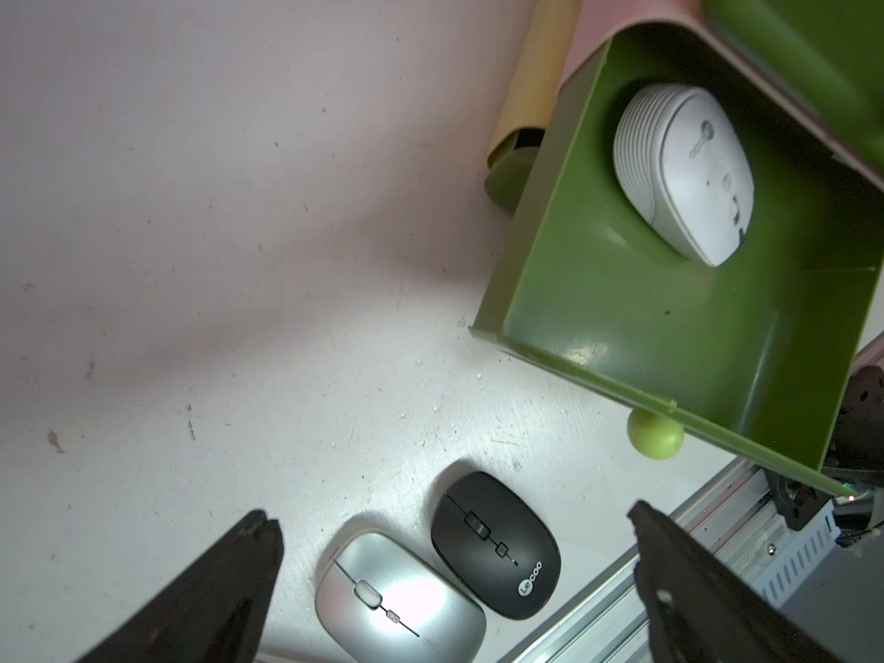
How far sideways must you move the gripper to be aligned with the white oval mouse @ <394, 613>?
3 cm left
The white oval mouse @ <394, 613> — how far ahead of the fingertips along the approach axis?
6 cm
